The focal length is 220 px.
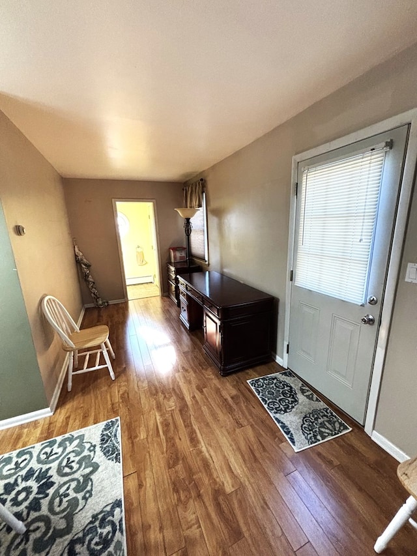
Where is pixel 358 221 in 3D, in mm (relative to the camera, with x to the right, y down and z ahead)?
(1016, -385, 1515)

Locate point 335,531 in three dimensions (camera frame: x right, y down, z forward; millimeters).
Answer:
(631, 1262, 1109)

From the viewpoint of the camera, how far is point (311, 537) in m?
1.09

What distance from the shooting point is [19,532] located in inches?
44.3

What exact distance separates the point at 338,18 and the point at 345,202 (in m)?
0.94

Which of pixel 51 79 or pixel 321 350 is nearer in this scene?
pixel 51 79

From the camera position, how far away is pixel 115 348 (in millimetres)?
2936

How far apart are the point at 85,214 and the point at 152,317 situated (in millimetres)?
2354

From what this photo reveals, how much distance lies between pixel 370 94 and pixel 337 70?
0.25 meters

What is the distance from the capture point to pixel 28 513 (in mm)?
1216

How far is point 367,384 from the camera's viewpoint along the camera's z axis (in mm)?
1578

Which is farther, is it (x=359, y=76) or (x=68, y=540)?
(x=359, y=76)

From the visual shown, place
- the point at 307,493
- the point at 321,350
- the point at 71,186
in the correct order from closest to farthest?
the point at 307,493 < the point at 321,350 < the point at 71,186

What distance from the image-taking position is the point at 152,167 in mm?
3553

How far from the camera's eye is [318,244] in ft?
6.00

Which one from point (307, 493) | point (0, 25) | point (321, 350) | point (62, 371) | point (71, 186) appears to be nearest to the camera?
point (0, 25)

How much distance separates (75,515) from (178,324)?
2469mm

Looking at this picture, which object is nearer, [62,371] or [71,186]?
[62,371]

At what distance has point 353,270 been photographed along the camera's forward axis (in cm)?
157

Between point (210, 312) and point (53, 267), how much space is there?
1.92 metres

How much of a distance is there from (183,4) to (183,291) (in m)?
2.90

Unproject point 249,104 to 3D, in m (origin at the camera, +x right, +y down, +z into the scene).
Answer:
(0.31, -1.33, 1.71)

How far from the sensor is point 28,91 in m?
1.47
